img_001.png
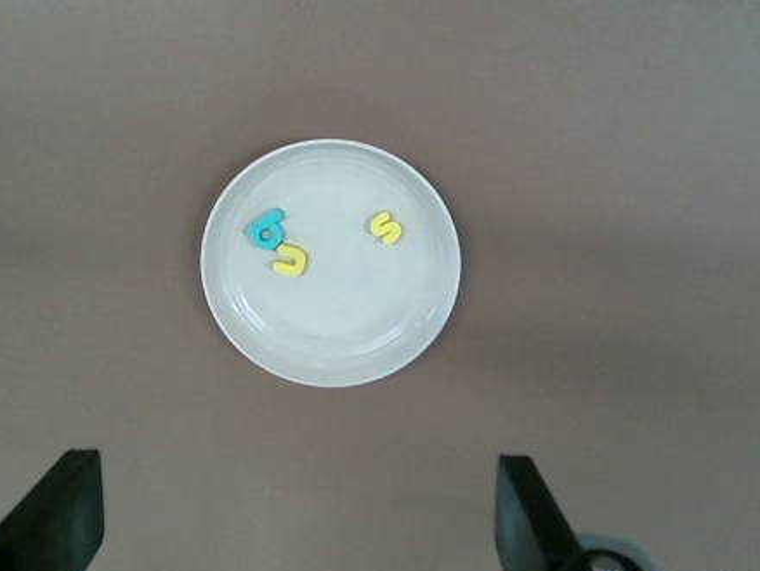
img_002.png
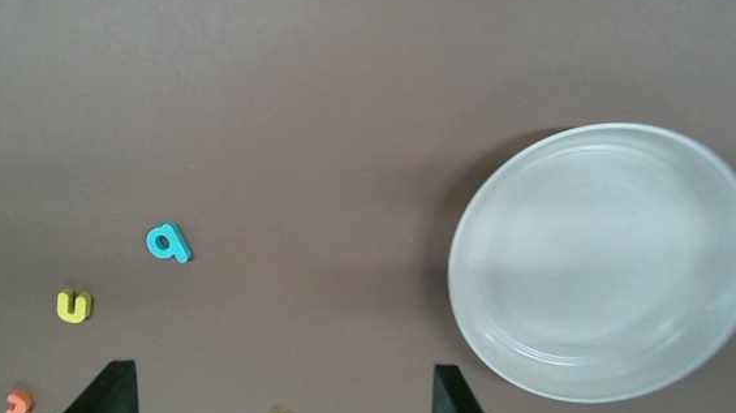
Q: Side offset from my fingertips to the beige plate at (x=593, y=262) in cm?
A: 20.4 centimetres to the right
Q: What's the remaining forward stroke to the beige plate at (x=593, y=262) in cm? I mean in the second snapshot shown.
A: 18.8 centimetres
